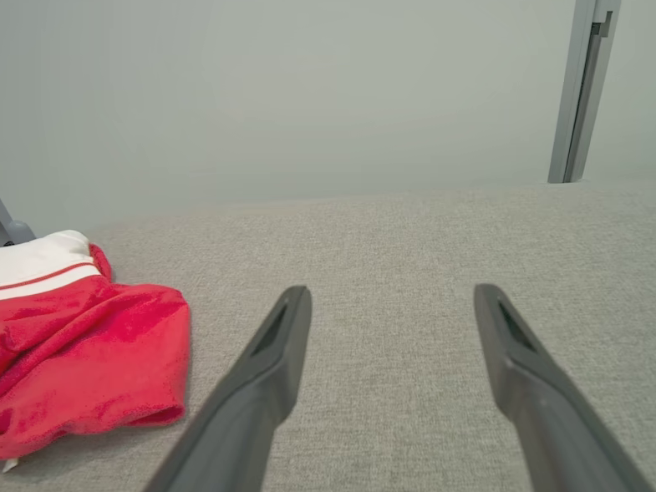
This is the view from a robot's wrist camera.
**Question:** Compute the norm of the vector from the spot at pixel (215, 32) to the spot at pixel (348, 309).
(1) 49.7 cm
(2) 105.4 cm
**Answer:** 1

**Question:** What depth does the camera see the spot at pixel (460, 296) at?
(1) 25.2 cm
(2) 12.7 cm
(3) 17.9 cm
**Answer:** 1

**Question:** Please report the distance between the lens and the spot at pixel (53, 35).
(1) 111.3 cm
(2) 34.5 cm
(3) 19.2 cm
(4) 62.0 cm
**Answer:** 4

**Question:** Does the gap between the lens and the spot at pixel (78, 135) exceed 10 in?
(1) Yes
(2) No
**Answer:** 1

